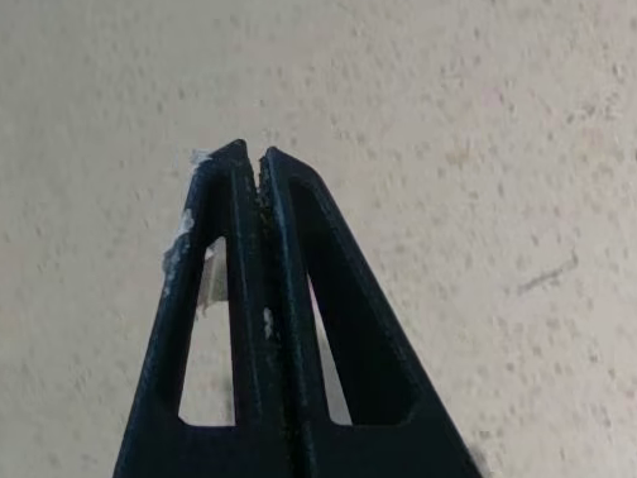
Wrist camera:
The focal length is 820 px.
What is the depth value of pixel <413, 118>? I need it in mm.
360 mm
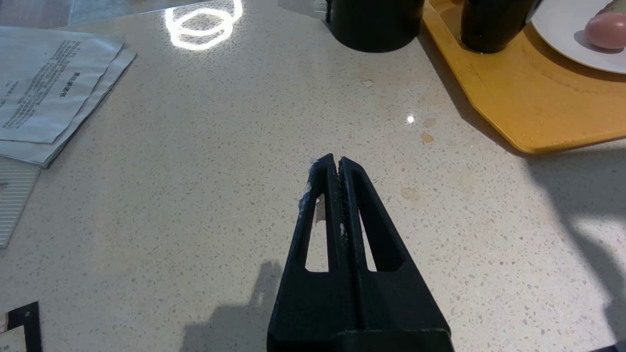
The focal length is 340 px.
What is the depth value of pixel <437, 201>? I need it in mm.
364 mm
